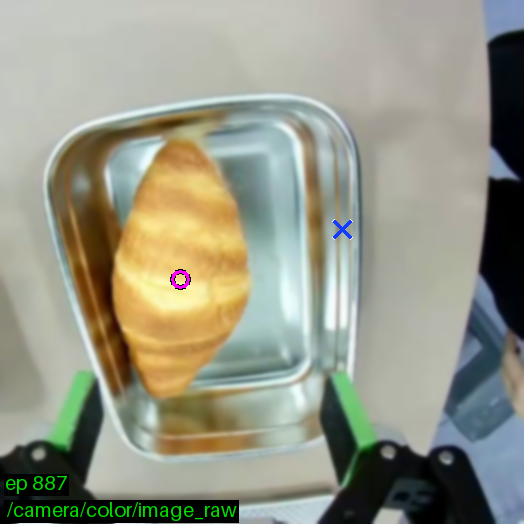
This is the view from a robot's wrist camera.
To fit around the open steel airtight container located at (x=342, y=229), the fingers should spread 12.7 cm.
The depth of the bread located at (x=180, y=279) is 17.2 cm.
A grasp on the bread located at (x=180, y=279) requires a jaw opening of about 6.3 cm.
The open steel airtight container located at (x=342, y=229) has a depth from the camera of 16.6 cm.
